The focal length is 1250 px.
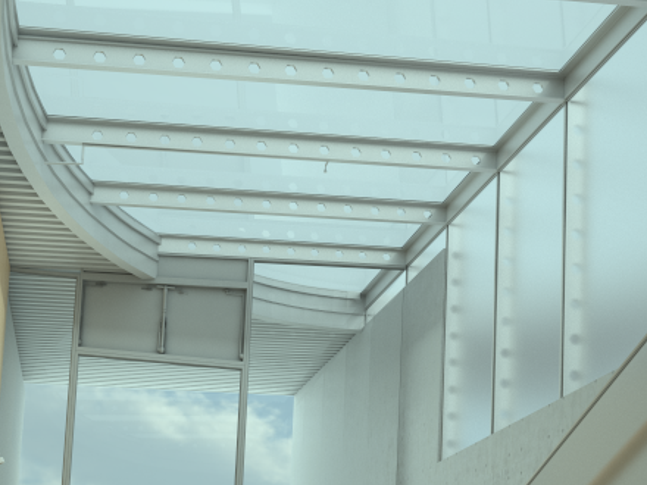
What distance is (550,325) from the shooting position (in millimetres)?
10571

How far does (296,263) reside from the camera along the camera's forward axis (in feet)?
50.7

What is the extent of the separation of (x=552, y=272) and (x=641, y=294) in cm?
185

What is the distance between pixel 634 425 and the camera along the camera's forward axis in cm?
506

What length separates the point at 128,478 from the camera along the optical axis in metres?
14.2

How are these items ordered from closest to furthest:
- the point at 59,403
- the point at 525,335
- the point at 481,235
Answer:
the point at 525,335 → the point at 481,235 → the point at 59,403

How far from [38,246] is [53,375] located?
1.54m

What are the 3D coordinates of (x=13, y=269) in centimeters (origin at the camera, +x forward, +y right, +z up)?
(1472, -357, -34)

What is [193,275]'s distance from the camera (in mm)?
15165

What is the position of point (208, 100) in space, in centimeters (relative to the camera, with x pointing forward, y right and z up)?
(1143, -101, 119)

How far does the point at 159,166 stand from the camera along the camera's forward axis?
1301 cm

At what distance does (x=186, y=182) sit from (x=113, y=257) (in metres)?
1.36

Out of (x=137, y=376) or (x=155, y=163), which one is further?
(x=137, y=376)

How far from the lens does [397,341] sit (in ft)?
50.6

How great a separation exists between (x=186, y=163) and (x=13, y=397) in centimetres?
358

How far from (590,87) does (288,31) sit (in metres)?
2.45

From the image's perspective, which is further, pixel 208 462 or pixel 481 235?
pixel 208 462

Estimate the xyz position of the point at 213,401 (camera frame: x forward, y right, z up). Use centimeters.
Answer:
(1472, -130, -188)

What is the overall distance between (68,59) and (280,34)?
1.65 meters

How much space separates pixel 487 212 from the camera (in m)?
12.7

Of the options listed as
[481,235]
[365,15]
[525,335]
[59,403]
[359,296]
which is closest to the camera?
[365,15]

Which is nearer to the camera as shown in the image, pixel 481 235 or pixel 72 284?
pixel 481 235

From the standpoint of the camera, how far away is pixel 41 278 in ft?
48.5
